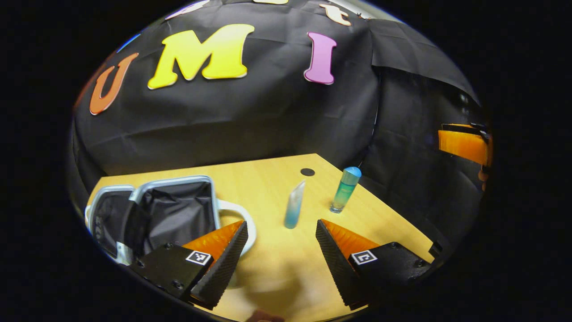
| the bottle at (x=345, y=189)–the surface at (x=246, y=72) distance | 49 cm. |
| the tube at (x=294, y=205) z-depth | 25 cm. |
| real distance the tube at (x=294, y=205) to the surface at (x=242, y=183) | 22 cm. |
| the surface at (x=246, y=72) camera distance | 37 cm. |
| farther from lens, the bottle at (x=345, y=189) or the surface at (x=289, y=243) | The bottle at (x=345, y=189). |
| measured distance the surface at (x=306, y=160) to the surface at (x=379, y=129) | 50 cm. |
| farther of the surface at (x=379, y=129) and the surface at (x=363, y=73) | The surface at (x=379, y=129). |
| the surface at (x=306, y=160) or the surface at (x=242, y=183) farther away | The surface at (x=306, y=160). |
